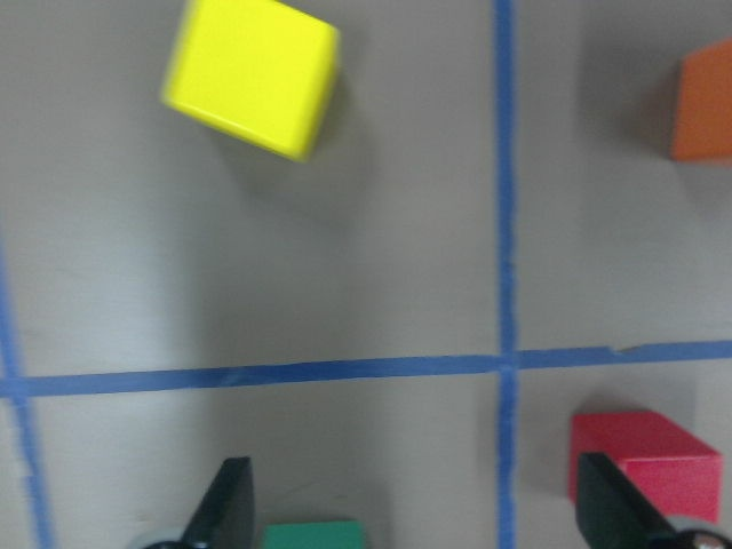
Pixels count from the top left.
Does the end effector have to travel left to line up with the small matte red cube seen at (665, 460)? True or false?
False.
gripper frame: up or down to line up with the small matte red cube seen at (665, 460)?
down
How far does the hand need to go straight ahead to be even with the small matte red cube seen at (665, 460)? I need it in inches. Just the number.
3.9
